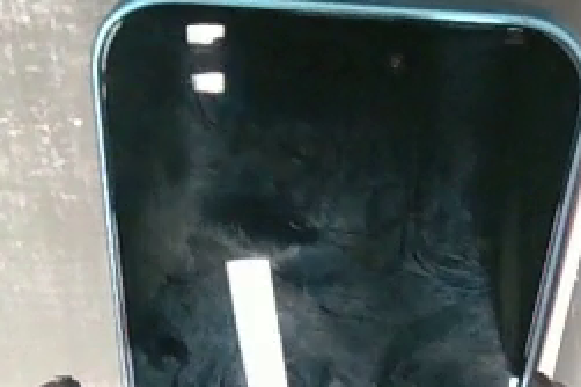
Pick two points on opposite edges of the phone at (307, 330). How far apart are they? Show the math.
True span ≈ 7.1 cm
Edge pixels: (119, 316), (546, 348)
Apparent span = √((546 − 119)² + (348 − 316)²) = 428 px
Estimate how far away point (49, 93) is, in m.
0.161
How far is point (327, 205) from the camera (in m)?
0.137
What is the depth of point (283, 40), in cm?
12.4
